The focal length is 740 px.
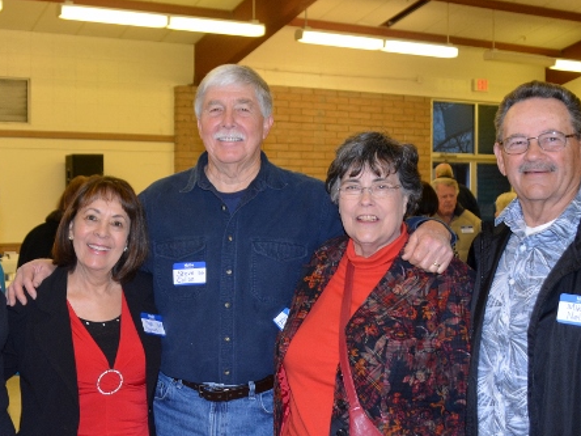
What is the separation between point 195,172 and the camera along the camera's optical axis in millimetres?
2777

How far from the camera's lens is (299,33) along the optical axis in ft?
31.8

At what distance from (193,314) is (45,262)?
545 millimetres

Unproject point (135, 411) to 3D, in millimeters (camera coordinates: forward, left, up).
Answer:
(2350, 503, -629)

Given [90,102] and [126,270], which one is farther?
[90,102]

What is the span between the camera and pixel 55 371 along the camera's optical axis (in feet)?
7.35

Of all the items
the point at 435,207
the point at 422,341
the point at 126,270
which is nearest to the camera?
the point at 422,341

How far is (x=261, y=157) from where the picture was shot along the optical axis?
2807 mm

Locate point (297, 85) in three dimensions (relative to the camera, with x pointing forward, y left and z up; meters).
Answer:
(12.58, -0.11, 2.22)

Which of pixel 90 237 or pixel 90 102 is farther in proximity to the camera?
pixel 90 102

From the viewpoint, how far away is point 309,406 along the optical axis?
2.14m

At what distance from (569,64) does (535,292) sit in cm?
1133

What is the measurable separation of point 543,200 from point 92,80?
1028cm

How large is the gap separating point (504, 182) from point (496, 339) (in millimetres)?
13215

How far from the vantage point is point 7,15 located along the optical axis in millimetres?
10326

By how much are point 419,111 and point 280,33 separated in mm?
3067

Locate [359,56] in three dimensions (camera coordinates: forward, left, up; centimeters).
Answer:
(1320, -119, 281)

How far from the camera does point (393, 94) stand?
44.4ft

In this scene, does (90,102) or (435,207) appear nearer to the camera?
(435,207)

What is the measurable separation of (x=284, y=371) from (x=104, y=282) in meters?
0.69

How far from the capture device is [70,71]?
1127 centimetres

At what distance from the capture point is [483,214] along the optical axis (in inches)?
576

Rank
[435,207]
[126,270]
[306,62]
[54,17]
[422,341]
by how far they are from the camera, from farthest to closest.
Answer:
[306,62] → [54,17] → [435,207] → [126,270] → [422,341]
